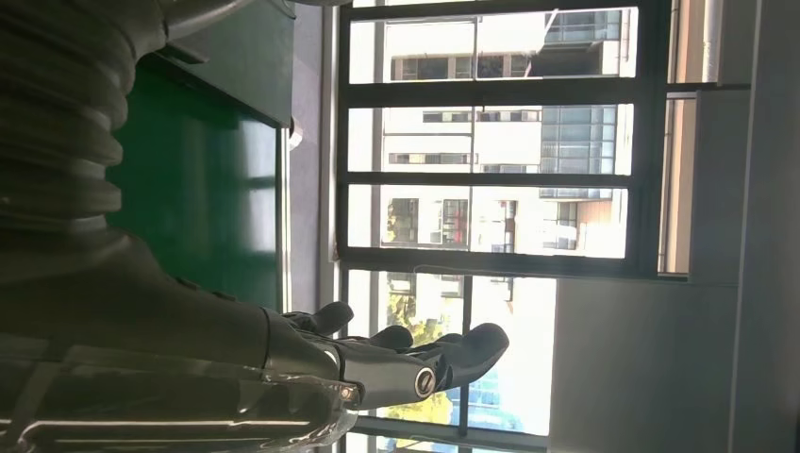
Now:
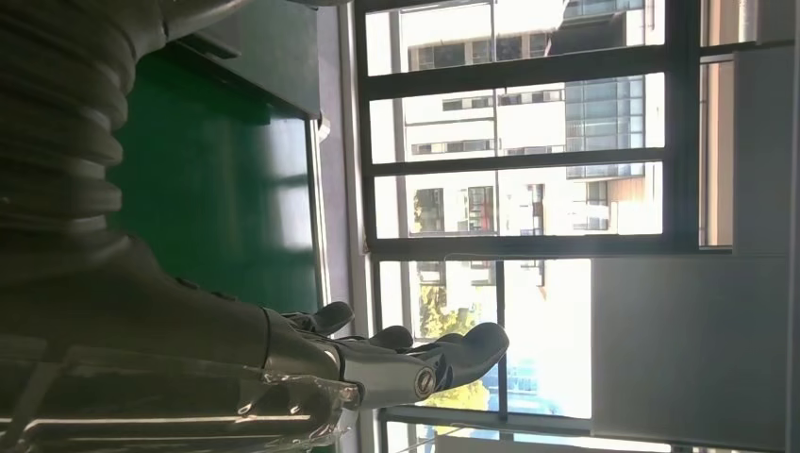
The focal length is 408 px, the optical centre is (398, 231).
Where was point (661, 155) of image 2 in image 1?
[627, 182]
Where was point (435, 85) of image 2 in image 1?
[415, 98]
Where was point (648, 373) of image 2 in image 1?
[605, 392]
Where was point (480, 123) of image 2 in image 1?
[458, 137]
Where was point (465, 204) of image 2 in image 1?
[439, 215]
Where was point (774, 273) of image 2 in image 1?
[724, 301]
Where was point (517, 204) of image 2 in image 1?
[490, 219]
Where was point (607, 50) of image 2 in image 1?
[581, 78]
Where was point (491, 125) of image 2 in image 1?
[468, 140]
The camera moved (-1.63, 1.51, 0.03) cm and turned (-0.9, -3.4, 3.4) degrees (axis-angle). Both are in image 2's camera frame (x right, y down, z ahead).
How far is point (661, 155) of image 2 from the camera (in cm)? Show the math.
Same point in image 1: (627, 182)
Lens distortion: small
With the camera's turn undone = (627, 182) rotated by (0.9, 3.4, -3.4) degrees = (657, 159)
Parallax in x = 657 − 661 = -4 px, too small to triangulate
Depth ≈ 173.7 cm
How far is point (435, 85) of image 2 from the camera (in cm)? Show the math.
Same point in image 1: (415, 98)
Lens distortion: small
With the camera's turn undone = (415, 98) rotated by (0.9, 3.4, -3.4) degrees = (431, 89)
Parallax in x = 431 − 435 = -4 px, too small to triangulate
Depth ≈ 217.0 cm
